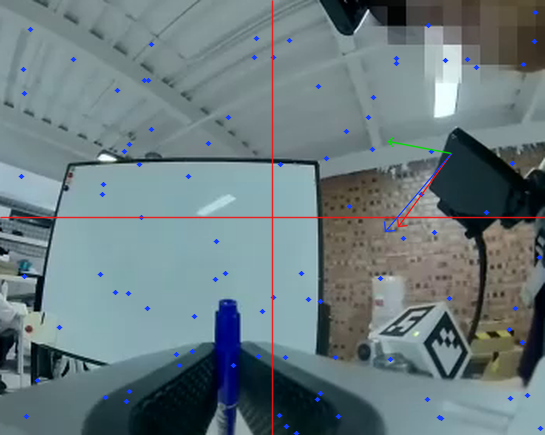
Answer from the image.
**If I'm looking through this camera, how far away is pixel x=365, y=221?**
Roughly 7.7 feet.

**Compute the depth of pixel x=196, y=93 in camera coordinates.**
Roughly 6.2 feet from the viewpoint.

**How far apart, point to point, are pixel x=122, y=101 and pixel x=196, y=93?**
approx 2.5 feet

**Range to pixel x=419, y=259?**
Somewhere near 6.7 feet.

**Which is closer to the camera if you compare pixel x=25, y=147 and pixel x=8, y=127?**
It's pixel x=8, y=127.

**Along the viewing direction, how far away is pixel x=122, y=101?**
Maybe 5.9 feet.

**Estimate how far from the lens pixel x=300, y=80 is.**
It's roughly 6.1 feet from the lens.

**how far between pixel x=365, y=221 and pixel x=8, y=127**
roughly 14.1 feet

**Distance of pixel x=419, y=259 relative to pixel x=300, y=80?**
It comes to 6.2 feet.

